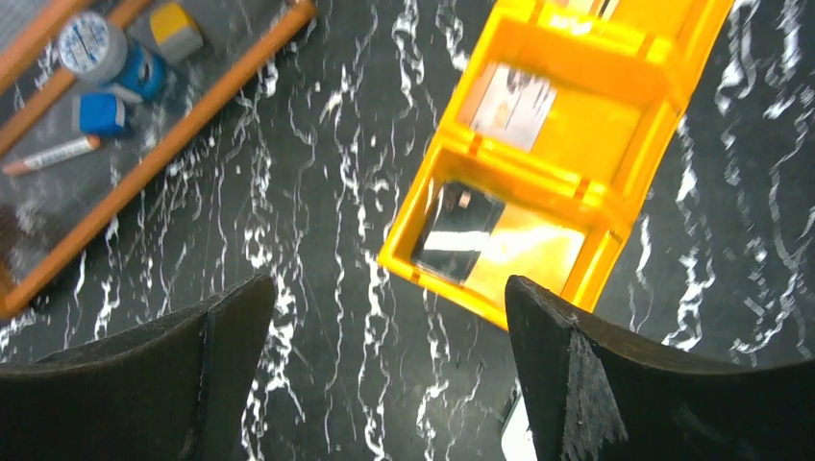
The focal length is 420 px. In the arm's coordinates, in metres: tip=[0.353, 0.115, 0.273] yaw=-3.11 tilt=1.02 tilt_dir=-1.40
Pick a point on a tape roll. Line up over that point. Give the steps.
Tape roll: at (92, 42)
Where the gripper would land: (445, 287)
Gap right in the image ~ -0.341 m
Gap up in the image ~ 0.241 m
Image right, in the arm's axes = (cos(yaw), sin(yaw)) = (cos(-3.11), sin(-3.11)) = (-1.000, -0.032)
Image up, in the arm's axes = (-sin(yaw), cos(yaw)) = (0.032, -1.000)
Move = gap right * image right + gap up * image up = -0.341 * (-1.000, -0.032) + 0.241 * (0.032, -1.000) = (0.349, -0.230) m
Goal = tip + move = (0.353, 0.115) + (0.349, -0.230) = (0.702, -0.115) m
Distance to move = sqrt(0.349**2 + (-0.230)**2) = 0.418 m
Already lined up (within 0.02 m)? 0.418 >= 0.02, so no
